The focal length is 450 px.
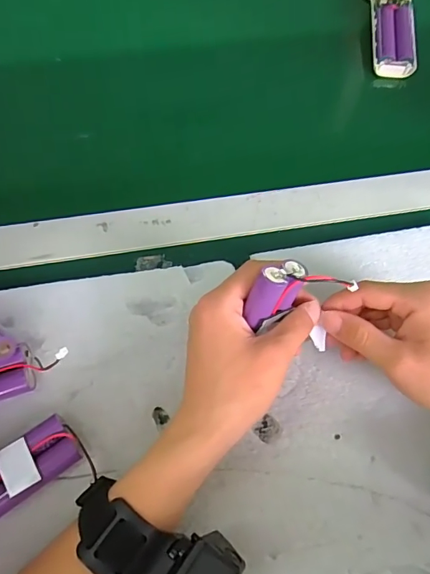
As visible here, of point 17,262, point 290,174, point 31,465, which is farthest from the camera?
point 290,174

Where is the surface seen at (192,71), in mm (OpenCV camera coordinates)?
(-32, -312, 653)

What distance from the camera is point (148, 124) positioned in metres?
0.67

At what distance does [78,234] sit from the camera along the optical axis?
0.39 meters

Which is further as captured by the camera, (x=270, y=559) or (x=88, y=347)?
(x=88, y=347)

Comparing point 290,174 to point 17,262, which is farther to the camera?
point 290,174

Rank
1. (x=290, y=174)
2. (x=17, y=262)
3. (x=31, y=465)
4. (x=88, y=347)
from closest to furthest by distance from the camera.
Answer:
(x=31, y=465) → (x=88, y=347) → (x=17, y=262) → (x=290, y=174)

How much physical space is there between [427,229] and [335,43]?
0.34 metres

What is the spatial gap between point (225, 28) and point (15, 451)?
1.961 ft

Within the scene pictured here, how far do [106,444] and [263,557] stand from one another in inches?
5.03

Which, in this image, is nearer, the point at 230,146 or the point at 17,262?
the point at 17,262

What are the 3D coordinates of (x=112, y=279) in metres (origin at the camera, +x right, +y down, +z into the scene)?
(-0.082, -0.006, 0.364)

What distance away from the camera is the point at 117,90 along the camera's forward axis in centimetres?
65.1

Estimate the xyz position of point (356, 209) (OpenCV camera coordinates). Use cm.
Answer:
(12.7, -6.9, 40.3)

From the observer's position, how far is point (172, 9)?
0.64 meters

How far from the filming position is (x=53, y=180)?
2.102 feet

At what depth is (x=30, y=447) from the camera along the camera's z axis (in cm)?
29.5

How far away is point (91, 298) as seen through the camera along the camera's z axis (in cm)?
35.5

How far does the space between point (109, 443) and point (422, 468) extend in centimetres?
21.9

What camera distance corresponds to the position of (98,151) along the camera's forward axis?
66.0 cm

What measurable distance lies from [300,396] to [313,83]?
0.46 meters

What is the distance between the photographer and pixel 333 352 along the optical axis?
34.0cm

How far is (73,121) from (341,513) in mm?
588
